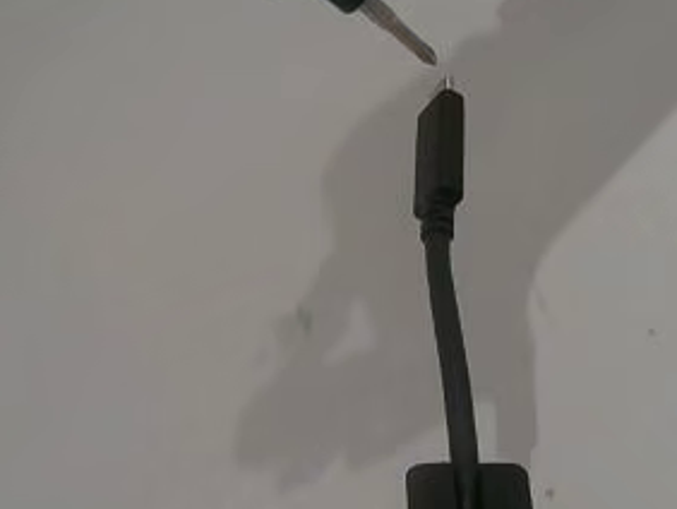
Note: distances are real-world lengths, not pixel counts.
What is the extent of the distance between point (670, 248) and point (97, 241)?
294mm

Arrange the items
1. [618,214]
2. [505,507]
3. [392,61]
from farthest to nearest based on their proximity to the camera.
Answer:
[392,61]
[618,214]
[505,507]

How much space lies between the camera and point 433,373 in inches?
11.56

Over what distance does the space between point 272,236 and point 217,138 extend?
0.264ft

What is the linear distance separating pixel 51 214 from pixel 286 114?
0.164 meters

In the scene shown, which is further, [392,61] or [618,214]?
[392,61]

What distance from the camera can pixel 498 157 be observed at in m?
0.318

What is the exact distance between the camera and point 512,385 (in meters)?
0.269

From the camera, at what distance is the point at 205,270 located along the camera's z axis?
0.399m

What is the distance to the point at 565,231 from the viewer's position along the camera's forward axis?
0.285 metres

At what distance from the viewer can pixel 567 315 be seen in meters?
0.269

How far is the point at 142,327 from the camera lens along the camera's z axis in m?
0.410

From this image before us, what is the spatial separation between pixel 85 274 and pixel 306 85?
5.58 inches

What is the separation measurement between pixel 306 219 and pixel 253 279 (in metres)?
0.031

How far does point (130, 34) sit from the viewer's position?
54.3 cm

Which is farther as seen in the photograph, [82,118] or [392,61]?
[82,118]

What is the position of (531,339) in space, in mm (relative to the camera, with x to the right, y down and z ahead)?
(57, 25, 273)

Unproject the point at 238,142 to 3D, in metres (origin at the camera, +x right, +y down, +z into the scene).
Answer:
(-0.042, -0.048, 0.427)

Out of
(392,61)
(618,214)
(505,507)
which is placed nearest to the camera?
(505,507)

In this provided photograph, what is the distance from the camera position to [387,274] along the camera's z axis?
32.8 centimetres

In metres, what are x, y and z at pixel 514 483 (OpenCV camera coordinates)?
(0.033, 0.042, 0.169)

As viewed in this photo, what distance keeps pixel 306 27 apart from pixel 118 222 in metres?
0.127
